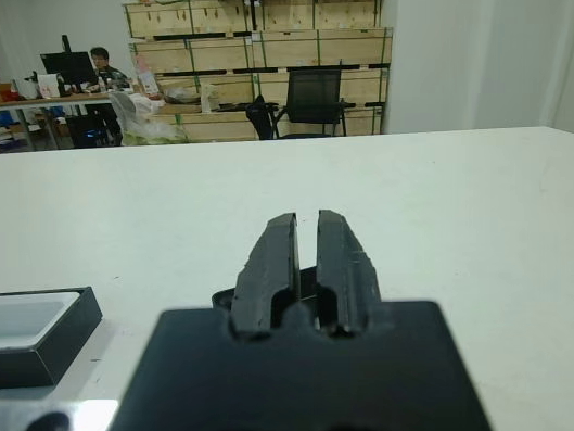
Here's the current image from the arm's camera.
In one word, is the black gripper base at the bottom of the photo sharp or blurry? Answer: Blurry
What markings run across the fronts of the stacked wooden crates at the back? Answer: Dark vertical straps and horizontal seams cross the pale wood.
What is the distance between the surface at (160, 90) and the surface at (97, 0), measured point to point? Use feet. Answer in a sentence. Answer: A string stretched from the surface at (160, 90) to the surface at (97, 0) would measure 5.2 ft.
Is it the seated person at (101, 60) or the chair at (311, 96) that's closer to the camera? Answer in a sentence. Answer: Comparing how far the seated person at (101, 60) and the chair at (311, 96) are from the camera, the nearer is the chair.
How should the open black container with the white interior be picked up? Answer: Grip one of its side walls.
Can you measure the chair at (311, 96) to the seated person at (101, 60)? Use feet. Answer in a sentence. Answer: The estimated distance from the seated person at (101, 60) to the chair at (311, 96) is 7.7 ft.
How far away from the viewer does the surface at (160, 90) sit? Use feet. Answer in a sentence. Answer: Along the camera's viewing axis, the surface at (160, 90) is 9.0 ft out.
